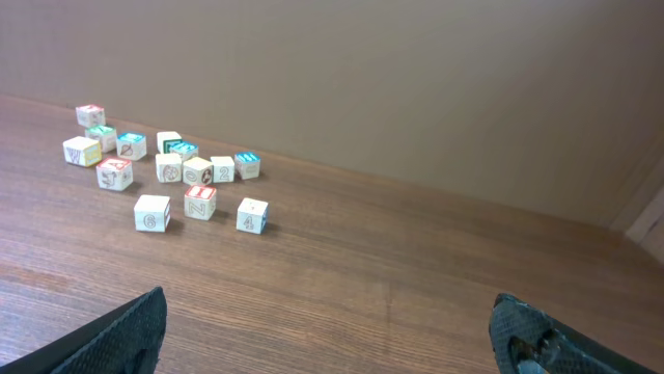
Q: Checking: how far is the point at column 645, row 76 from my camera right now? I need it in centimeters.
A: around 52 centimeters
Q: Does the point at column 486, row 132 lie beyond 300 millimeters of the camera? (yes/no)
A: yes
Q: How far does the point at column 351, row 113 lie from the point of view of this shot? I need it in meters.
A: around 0.59 meters
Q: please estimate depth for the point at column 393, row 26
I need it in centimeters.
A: around 52 centimeters
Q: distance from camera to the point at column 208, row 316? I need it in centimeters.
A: around 29 centimeters
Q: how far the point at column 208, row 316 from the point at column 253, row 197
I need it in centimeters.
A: around 21 centimeters
